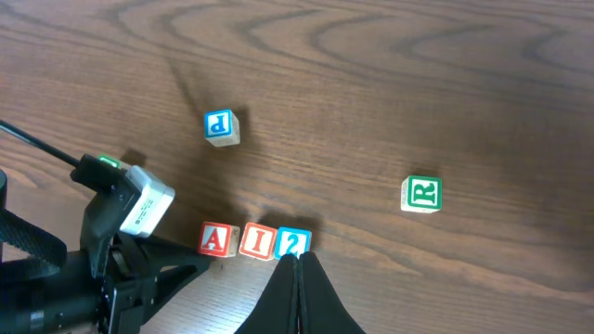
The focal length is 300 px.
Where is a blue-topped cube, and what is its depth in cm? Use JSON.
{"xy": [293, 237], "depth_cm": 28.0}
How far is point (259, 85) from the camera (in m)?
0.360
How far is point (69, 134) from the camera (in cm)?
37.6
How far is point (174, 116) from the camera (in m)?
0.364
